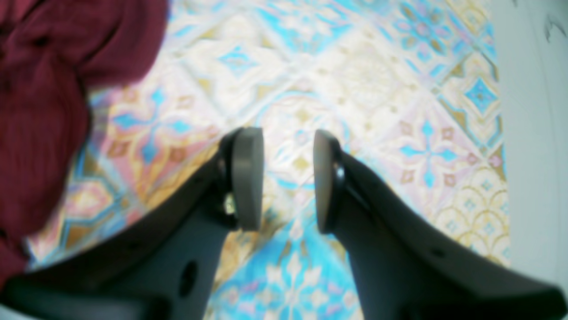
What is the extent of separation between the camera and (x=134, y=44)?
0.20 m

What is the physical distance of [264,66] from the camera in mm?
219

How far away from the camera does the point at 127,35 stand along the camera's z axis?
0.619 ft

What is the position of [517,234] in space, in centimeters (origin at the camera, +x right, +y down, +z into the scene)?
(22.8, 7.1, 23.4)

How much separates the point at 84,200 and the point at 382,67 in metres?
0.28

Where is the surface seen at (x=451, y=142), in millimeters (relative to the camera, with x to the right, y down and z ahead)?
(165, -18, 238)

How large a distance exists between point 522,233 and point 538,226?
0.87 inches

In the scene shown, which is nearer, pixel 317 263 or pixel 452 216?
pixel 317 263

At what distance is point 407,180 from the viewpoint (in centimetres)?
22.4

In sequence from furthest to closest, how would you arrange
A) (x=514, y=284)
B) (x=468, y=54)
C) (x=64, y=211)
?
(x=468, y=54)
(x=64, y=211)
(x=514, y=284)

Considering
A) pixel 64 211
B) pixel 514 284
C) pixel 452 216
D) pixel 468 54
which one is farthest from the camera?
pixel 468 54

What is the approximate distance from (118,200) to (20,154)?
7.2 centimetres

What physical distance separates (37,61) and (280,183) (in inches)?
7.58

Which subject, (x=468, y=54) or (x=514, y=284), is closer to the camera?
(x=514, y=284)

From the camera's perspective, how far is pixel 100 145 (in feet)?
0.61

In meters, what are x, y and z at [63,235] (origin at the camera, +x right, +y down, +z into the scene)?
(-0.158, 0.054, 0.172)

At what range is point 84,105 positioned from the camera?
18.5 centimetres

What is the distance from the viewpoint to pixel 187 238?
0.07 m

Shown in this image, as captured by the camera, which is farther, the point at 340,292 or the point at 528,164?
the point at 528,164

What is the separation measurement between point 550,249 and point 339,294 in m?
0.23

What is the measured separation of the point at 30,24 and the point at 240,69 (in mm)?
142

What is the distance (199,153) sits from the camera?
197mm

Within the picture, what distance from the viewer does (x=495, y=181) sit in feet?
0.78
